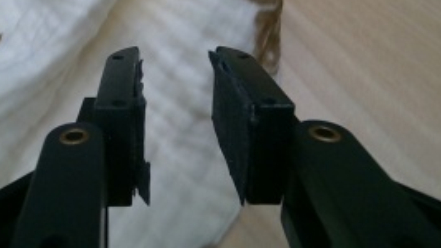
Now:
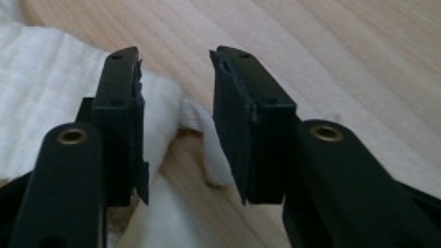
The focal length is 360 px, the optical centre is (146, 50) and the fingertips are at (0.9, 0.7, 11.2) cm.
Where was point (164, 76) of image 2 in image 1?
[173, 88]
